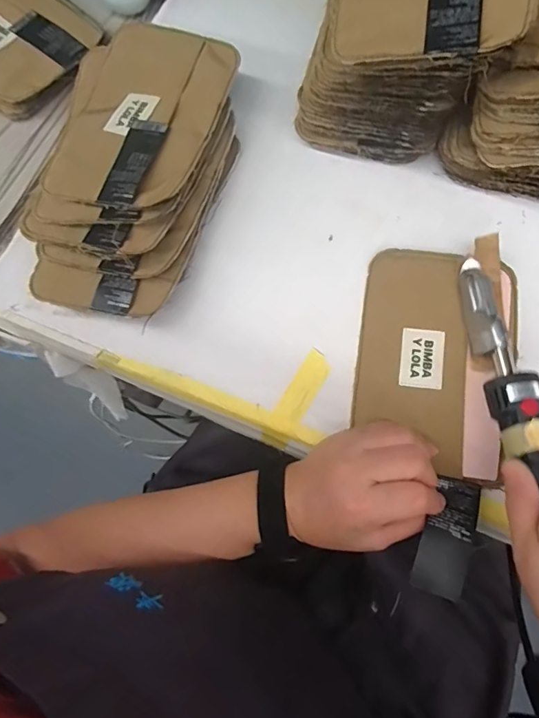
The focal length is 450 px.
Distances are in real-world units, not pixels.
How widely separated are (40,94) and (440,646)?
677 millimetres

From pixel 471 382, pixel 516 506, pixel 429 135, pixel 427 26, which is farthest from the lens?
pixel 429 135

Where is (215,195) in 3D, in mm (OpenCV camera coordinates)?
(-46, -152, 427)

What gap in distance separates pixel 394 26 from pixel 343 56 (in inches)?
1.51

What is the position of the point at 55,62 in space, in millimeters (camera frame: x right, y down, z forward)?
(-219, -315, 509)

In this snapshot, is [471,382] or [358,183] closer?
[471,382]

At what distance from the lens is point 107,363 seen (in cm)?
42.5

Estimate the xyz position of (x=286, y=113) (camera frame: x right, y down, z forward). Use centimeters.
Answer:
(2.1, -25.2, 46.0)

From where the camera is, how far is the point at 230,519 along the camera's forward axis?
352 mm

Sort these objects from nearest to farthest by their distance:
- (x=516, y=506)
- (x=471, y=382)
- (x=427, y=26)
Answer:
(x=516, y=506), (x=427, y=26), (x=471, y=382)

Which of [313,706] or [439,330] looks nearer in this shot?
[313,706]

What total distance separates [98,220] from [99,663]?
314mm

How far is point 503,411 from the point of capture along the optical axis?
29.4 cm

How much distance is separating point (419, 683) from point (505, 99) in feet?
1.598

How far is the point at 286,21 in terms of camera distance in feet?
1.883

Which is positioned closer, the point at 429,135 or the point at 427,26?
the point at 427,26

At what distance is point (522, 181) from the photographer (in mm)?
365

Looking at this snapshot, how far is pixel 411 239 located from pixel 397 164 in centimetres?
8.1

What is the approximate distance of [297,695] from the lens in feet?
0.864

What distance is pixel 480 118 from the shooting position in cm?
33.2

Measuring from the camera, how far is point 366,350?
1.228 ft

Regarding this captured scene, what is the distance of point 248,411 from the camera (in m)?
0.385

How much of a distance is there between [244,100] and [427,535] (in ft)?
1.455
